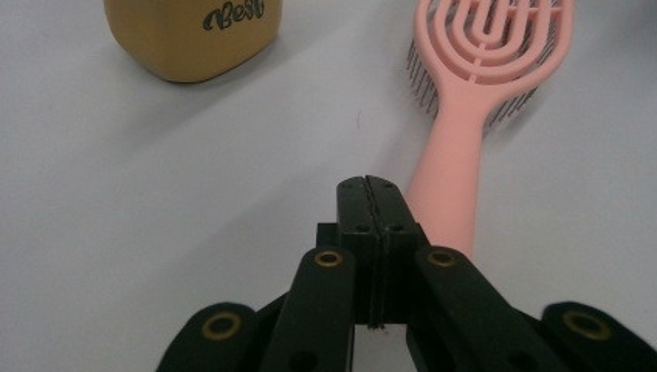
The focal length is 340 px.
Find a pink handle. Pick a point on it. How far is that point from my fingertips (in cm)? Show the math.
Where the fingertips would meet: at (357, 208), depth ≈ 11.4 cm
Pink handle: at (440, 194), depth ≈ 11.5 cm
Forward = object depth − fingertip depth = 11.5 − 11.4 = 0.1 cm
Right of the fingertips ≈ 2.9 cm
Down from the fingertips ≈ -0.5 cm
Distance = √(forward² + right² + down²) = √(0.1² + 2.9² + (-0.5)²) = 2.9 cm
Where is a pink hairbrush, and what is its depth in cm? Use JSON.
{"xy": [491, 45], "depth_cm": 16.0}
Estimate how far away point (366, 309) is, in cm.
7.9
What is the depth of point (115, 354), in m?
0.109
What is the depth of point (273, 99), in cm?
16.9
